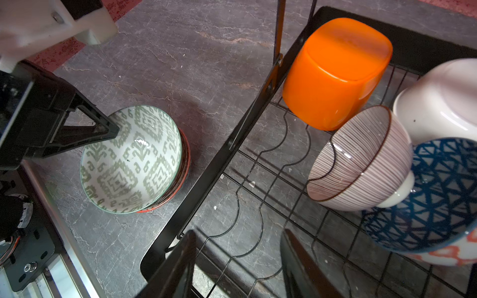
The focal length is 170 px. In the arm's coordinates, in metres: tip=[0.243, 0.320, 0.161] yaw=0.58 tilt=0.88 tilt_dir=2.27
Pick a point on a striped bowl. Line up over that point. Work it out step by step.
Striped bowl: at (361, 175)
Where the gripper would land: (251, 231)
Gap right in the image ~ 0.095 m
Gap up in the image ~ 0.042 m
Image right, in the arm's axes = (cos(yaw), sin(yaw)) = (cos(0.58), sin(0.58)) = (0.836, 0.548)
Image up, in the arm's axes = (-sin(yaw), cos(yaw)) = (-0.548, 0.836)
Move = gap right * image right + gap up * image up = 0.095 * (0.836, 0.548) + 0.042 * (-0.548, 0.836) = (0.056, 0.087) m
Goal = tip + move = (0.243, 0.320) + (0.056, 0.087) = (0.299, 0.407) m
Length of the move = sqrt(0.056**2 + 0.087**2) = 0.103 m
Lined up already (within 0.02 m)? 0.103 >= 0.02, so no
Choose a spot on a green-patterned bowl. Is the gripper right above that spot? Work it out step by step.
Green-patterned bowl: at (130, 166)
Where the gripper would land: (251, 231)
Gap right in the image ~ -0.161 m
Gap up in the image ~ 0.075 m
Image right, in the arm's axes = (cos(yaw), sin(yaw)) = (cos(0.58), sin(0.58)) = (0.836, 0.548)
Image up, in the arm's axes = (-sin(yaw), cos(yaw)) = (-0.548, 0.836)
Move = gap right * image right + gap up * image up = -0.161 * (0.836, 0.548) + 0.075 * (-0.548, 0.836) = (-0.176, -0.026) m
Goal = tip + move = (0.243, 0.320) + (-0.176, -0.026) = (0.067, 0.294) m
Length of the move = sqrt((-0.176)**2 + (-0.026)**2) = 0.178 m
Lined up (within 0.02 m)? 0.178 >= 0.02, so no
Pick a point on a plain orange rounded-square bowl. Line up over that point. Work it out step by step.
Plain orange rounded-square bowl: at (341, 61)
Where the gripper would land: (251, 231)
Gap right in the image ~ 0.108 m
Gap up in the image ~ 0.159 m
Image right, in the arm's axes = (cos(yaw), sin(yaw)) = (cos(0.58), sin(0.58)) = (0.836, 0.548)
Image up, in the arm's axes = (-sin(yaw), cos(yaw)) = (-0.548, 0.836)
Move = gap right * image right + gap up * image up = 0.108 * (0.836, 0.548) + 0.159 * (-0.548, 0.836) = (0.003, 0.192) m
Goal = tip + move = (0.243, 0.320) + (0.003, 0.192) = (0.246, 0.512) m
Length of the move = sqrt(0.003**2 + 0.192**2) = 0.192 m
Lined up already (within 0.02 m)? 0.192 >= 0.02, so no
